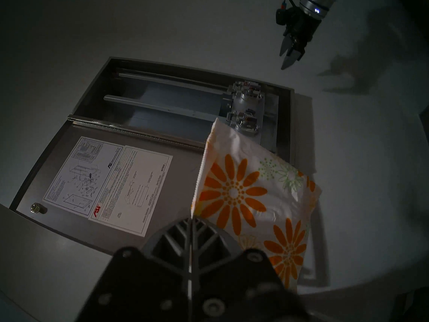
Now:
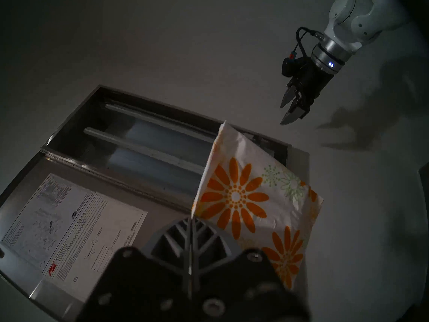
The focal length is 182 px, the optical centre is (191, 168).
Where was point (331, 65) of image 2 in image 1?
[317, 11]
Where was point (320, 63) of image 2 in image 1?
[307, 10]
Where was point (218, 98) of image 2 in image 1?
[221, 56]
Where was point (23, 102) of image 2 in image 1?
[38, 86]
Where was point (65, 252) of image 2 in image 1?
[107, 195]
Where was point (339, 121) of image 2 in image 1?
[337, 68]
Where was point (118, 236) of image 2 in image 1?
[151, 177]
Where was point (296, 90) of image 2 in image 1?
[291, 36]
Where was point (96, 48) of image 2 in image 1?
[98, 27]
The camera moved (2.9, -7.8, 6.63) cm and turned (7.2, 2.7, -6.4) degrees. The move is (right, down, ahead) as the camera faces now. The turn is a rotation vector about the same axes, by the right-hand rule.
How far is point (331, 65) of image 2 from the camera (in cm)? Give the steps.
Match in image 1: (317, 11)
Lens distortion: too large to triangulate
Estimated depth: about 32.4 cm
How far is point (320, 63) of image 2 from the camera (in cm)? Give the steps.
Match in image 1: (307, 10)
Lens distortion: too large to triangulate
Estimated depth: about 33.5 cm
